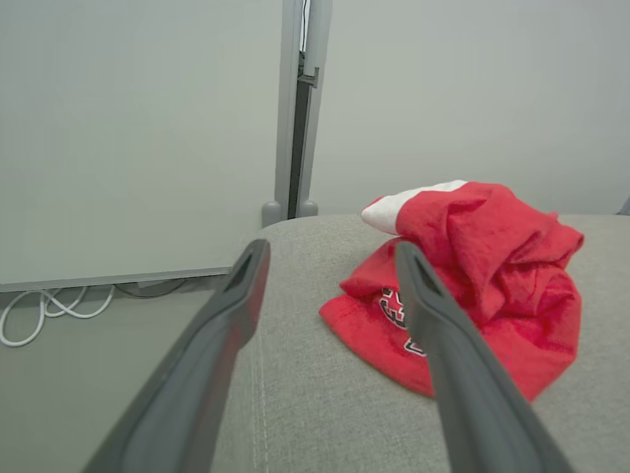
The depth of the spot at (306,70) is fifty-seven centimetres.
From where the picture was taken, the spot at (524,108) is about seventy centimetres away.
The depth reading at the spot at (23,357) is fifty-nine centimetres.
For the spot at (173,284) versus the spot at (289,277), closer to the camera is the spot at (289,277).
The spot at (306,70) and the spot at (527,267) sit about fifty centimetres from each other.
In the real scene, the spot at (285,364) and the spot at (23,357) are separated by sixty-four centimetres, point to point.
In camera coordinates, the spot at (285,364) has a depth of twenty-three centimetres.
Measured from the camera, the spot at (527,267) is twenty-one centimetres away.
